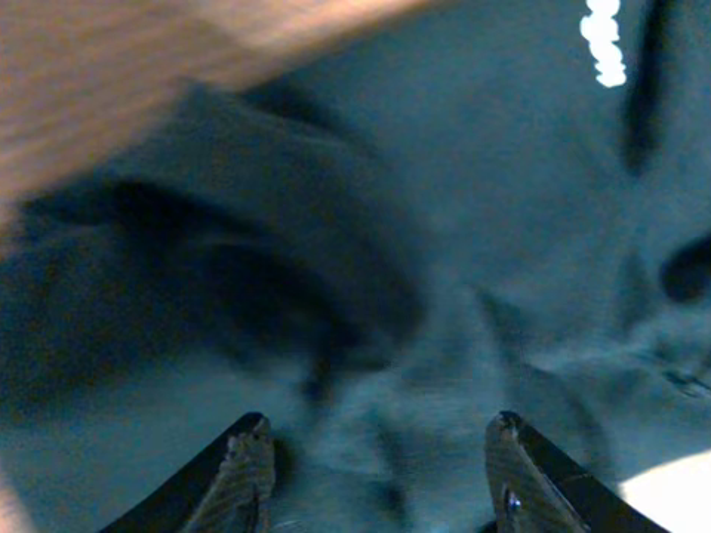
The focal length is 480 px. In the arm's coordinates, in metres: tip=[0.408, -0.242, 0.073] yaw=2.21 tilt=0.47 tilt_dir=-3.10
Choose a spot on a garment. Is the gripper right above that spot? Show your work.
Garment: at (425, 239)
Spot straight below the gripper: (319, 348)
Error right in the image ≈ 0.039 m
Error up in the image ≈ 0.039 m
Image right, in the arm's axes = (cos(yaw), sin(yaw)) = (cos(2.21), sin(2.21)) = (-0.597, 0.803)
Image up, in the arm's axes = (-sin(yaw), cos(yaw)) = (-0.803, -0.597)
Move = error right × image right + error up × image up = 0.039 × (-0.597, 0.803) + 0.039 × (-0.803, -0.597) = (-0.055, 0.008) m
New position = tip + move = (0.408, -0.242) + (-0.055, 0.008) = (0.353, -0.234) m
Distance to move = √((-0.055)² + 0.008²) = 0.056 m
Lined up (within 0.02 m)? 0.056 ≥ 0.02, so no
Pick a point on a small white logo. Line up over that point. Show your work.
Small white logo: at (600, 27)
Spot straight below the gripper: (319, 348)
Error right in the image ≈ 0.104 m
Error up in the image ≈ 0.118 m
Image right, in the arm's axes = (cos(yaw), sin(yaw)) = (cos(2.21), sin(2.21)) = (-0.597, 0.803)
Image up, in the arm's axes = (-sin(yaw), cos(yaw)) = (-0.803, -0.597)
Move = error right × image right + error up × image up = 0.104 × (-0.597, 0.803) + 0.118 × (-0.803, -0.597) = (-0.157, 0.013) m
New position = tip + move = (0.408, -0.242) + (-0.157, 0.013) = (0.251, -0.229) m
Distance to move = √((-0.157)² + 0.013²) = 0.158 m
Already lined up (within 0.02 m)? 0.158 ≥ 0.02, so no
